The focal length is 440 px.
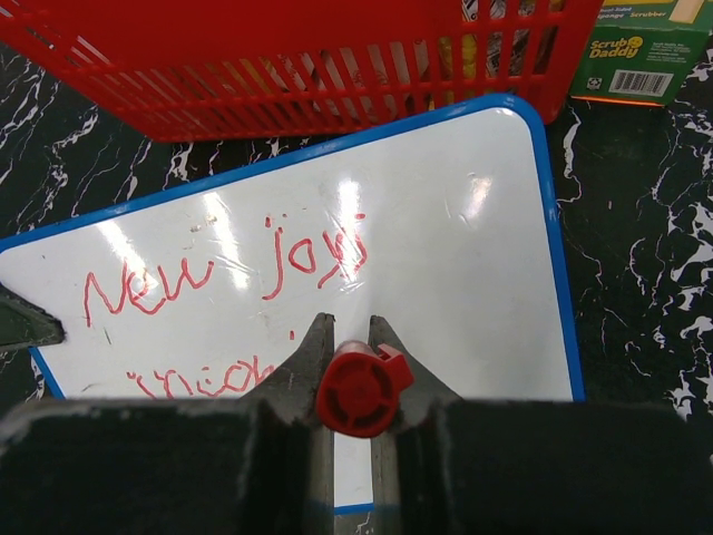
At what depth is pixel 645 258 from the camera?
0.288 metres

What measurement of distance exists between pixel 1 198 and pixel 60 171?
82mm

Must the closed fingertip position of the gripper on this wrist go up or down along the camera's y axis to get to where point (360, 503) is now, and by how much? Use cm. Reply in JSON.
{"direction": "down", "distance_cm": 12.0}

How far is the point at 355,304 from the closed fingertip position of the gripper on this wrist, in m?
0.071

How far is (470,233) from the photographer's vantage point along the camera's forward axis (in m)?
0.201

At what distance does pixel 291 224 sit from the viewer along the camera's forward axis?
21.3 cm

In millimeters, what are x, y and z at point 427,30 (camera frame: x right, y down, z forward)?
(39, -141, 253)

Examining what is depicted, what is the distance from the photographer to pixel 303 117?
0.362m

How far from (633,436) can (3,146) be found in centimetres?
69.4

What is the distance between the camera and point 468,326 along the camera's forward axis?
21.5 centimetres

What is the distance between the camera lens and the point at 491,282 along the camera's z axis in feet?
0.677

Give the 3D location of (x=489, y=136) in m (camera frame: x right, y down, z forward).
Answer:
(0.055, -0.058, 0.186)

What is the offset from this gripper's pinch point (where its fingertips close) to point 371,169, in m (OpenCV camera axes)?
(0.007, -0.066, 0.050)

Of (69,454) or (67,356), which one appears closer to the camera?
(69,454)

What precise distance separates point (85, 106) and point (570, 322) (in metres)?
0.568

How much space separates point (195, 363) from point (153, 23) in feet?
0.707

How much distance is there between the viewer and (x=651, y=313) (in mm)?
276

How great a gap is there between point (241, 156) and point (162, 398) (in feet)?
1.351

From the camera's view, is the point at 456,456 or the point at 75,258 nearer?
the point at 456,456

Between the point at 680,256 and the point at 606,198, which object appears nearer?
the point at 680,256

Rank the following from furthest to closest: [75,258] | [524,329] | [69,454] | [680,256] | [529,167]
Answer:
[680,256], [75,258], [524,329], [529,167], [69,454]

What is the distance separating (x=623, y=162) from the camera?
0.314m

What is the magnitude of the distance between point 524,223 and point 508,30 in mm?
124

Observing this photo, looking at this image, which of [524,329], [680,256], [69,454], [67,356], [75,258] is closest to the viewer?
[69,454]

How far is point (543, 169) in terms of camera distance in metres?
0.187

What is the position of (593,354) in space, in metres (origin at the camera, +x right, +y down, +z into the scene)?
(0.149, 0.053, 0.277)

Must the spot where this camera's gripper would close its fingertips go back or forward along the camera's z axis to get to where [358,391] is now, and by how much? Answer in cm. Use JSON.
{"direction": "back", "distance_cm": 7.1}
